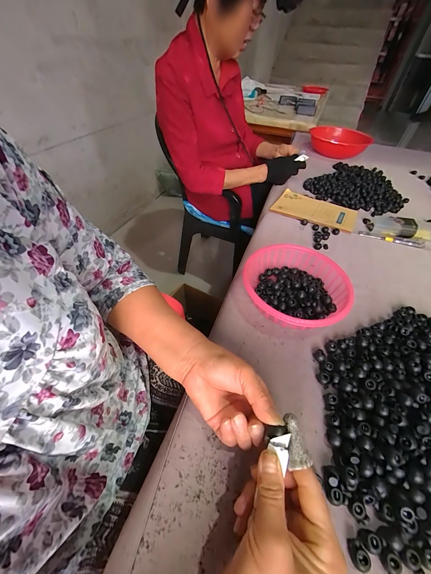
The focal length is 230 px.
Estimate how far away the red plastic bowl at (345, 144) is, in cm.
99.1
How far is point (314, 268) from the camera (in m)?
0.37
